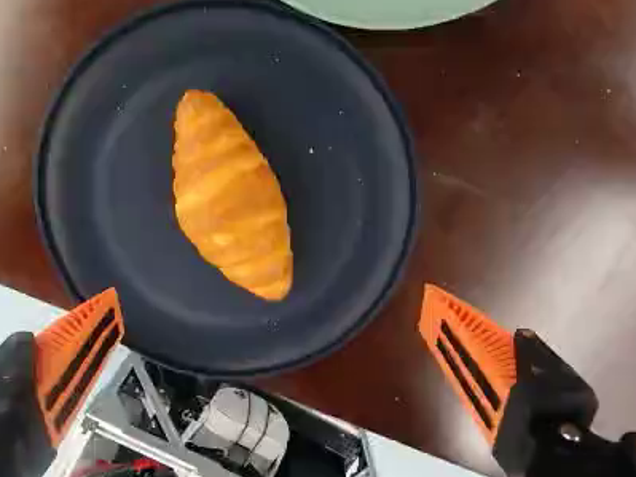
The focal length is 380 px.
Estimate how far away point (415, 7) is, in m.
0.224
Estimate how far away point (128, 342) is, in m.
0.275
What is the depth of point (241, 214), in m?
0.222
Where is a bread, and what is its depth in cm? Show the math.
Position in the image: (228, 197)
Endpoints: (217, 98), (240, 286)
Size in the image = √((240 − 217)² + (286 − 98)²) = 189 px
Actual size ≈ 11.7 cm
Depth = focal length × actual size ÷ size in the image = 380 × 11.7 ÷ 189 = 23.5 cm
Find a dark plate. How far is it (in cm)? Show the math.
Position in the image: (313, 104)
Endpoints: (91, 50), (364, 323)
Size in the image = √((364 − 91)² + (323 − 50)²) = 386 px
Actual size ≈ 25.5 cm
Depth = focal length × actual size ÷ size in the image = 380 × 25.5 ÷ 386 = 25.1 cm
